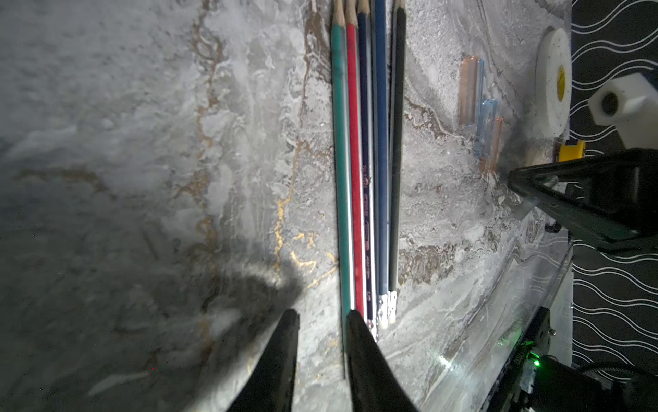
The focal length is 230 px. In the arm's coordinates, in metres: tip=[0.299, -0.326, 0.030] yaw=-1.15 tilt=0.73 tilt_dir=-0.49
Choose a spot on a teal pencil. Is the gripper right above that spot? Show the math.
Teal pencil: at (339, 42)
Spot straight below the gripper: (303, 308)
Offset right in the picture ≈ 0.017 m
Offset up in the picture ≈ 0.116 m
Picture right, in the arm's axes = (cos(yaw), sin(yaw)) = (cos(-1.15), sin(-1.15)) = (0.408, -0.913)
Picture up, in the arm's axes = (-sin(yaw), cos(yaw)) = (0.913, 0.408)
Move = offset right × picture right + offset up × picture up = 0.017 × (0.408, -0.913) + 0.116 × (0.913, 0.408) = (0.113, 0.032) m
Goal = tip + move = (0.299, -0.326) + (0.113, 0.032) = (0.412, -0.294) m
Length of the move = √(0.113² + 0.032²) = 0.117 m
Lined up (within 0.02 m)? 0.117 ≥ 0.02, so no
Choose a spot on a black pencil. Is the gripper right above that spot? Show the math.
Black pencil: at (396, 20)
Spot straight below the gripper: (303, 308)
Offset right in the picture ≈ 0.057 m
Offset up in the picture ≈ 0.139 m
Picture right, in the arm's axes = (cos(yaw), sin(yaw)) = (cos(-1.15), sin(-1.15)) = (0.408, -0.913)
Picture up, in the arm's axes = (-sin(yaw), cos(yaw)) = (0.913, 0.408)
Move = offset right × picture right + offset up × picture up = 0.057 × (0.408, -0.913) + 0.139 × (0.913, 0.408) = (0.150, 0.005) m
Goal = tip + move = (0.299, -0.326) + (0.150, 0.005) = (0.449, -0.321) m
Length of the move = √(0.150² + 0.005²) = 0.150 m
Lined up (within 0.02 m)? 0.150 ≥ 0.02, so no
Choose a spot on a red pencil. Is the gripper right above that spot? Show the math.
Red pencil: at (350, 59)
Spot straight below the gripper: (303, 308)
Offset right in the picture ≈ 0.024 m
Offset up in the picture ≈ 0.111 m
Picture right, in the arm's axes = (cos(yaw), sin(yaw)) = (cos(-1.15), sin(-1.15)) = (0.408, -0.913)
Picture up, in the arm's axes = (-sin(yaw), cos(yaw)) = (0.913, 0.408)
Move = offset right × picture right + offset up × picture up = 0.024 × (0.408, -0.913) + 0.111 × (0.913, 0.408) = (0.111, 0.023) m
Goal = tip + move = (0.299, -0.326) + (0.111, 0.023) = (0.410, -0.303) m
Length of the move = √(0.111² + 0.023²) = 0.113 m
Lined up (within 0.02 m)? 0.113 ≥ 0.02, so no
